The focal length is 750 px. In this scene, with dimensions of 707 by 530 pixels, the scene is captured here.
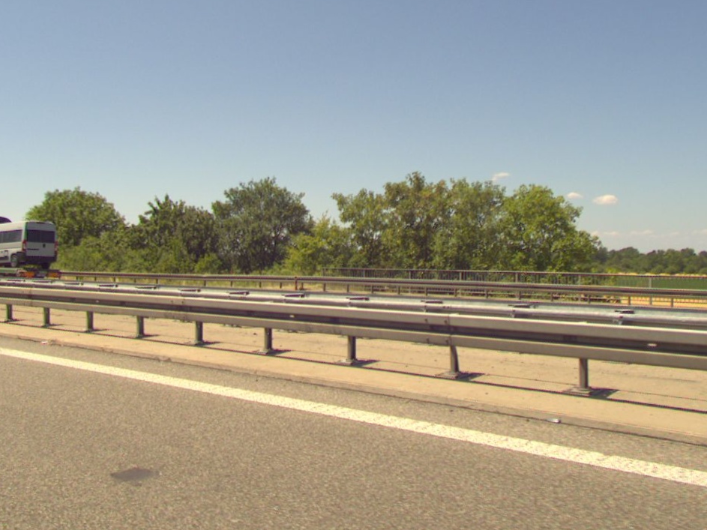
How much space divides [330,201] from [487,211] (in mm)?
9958

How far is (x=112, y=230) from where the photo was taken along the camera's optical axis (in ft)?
200

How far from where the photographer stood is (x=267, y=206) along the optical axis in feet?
155

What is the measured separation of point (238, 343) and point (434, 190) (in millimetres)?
25396

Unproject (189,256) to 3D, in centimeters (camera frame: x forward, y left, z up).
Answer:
(4735, 1057, 53)

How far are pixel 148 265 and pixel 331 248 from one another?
13.4 meters

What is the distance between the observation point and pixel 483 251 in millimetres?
33471

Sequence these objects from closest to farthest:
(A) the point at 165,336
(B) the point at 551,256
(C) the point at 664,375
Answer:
(C) the point at 664,375 → (A) the point at 165,336 → (B) the point at 551,256

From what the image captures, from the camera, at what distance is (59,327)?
1283 centimetres

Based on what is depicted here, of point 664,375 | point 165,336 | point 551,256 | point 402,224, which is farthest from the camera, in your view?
point 402,224

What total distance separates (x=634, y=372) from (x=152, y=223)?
48.9 metres

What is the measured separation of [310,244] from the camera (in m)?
41.6

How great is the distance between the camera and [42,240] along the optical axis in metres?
37.0

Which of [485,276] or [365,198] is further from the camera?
[365,198]

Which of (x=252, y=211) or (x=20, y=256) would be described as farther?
(x=252, y=211)

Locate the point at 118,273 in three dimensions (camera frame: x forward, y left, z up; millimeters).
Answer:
(47865, 15409, -521)

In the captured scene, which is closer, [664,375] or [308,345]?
[664,375]

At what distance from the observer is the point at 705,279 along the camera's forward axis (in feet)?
83.1

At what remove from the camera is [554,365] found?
857 cm

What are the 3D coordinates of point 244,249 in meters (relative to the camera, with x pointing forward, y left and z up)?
(45.80, 6.80, 0.96)

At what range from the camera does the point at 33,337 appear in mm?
11392

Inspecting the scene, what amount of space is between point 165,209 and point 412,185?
22.0 m

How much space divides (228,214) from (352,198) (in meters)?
11.2
